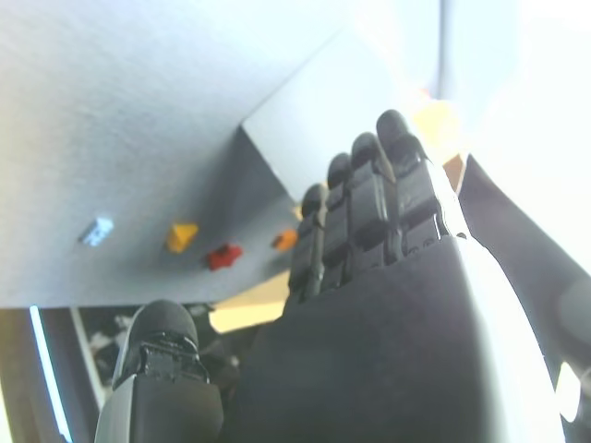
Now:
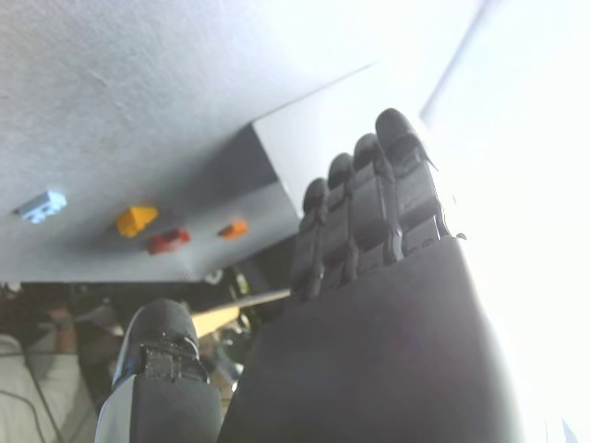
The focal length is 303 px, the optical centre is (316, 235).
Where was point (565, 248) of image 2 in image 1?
out of view
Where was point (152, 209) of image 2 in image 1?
[193, 226]
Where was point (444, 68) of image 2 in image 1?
[438, 14]
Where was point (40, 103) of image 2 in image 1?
[56, 142]
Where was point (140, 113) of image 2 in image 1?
[136, 135]
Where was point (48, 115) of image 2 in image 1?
[66, 151]
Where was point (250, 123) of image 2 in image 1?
[240, 124]
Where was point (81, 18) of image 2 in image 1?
[53, 67]
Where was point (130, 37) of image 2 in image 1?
[95, 71]
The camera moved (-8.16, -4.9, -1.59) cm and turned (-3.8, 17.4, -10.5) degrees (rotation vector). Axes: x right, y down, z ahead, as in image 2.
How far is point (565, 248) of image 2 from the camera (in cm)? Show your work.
Same point in image 1: out of view, so can't triangulate
Depth by eye ≈ 40.9 cm
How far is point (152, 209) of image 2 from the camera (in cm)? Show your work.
Same point in image 1: (193, 226)
Lens distortion: small
Without the rotation = (193, 226) rotated by (3.8, -17.4, 10.5) degrees = (72, 165)
Disparity in x = 72 - 152 = -80 px
Pixels from centre = 72 - 316 = -244 px
Depth = (focal length · move right - pixels from centre · move ahead) / disparity = (303 · (-8.16) - (-244) · (-1.59)) / (-80) = (-2472.48 - 387.96) / (-80) = -2860.44 / (-80) = 35.8 cm
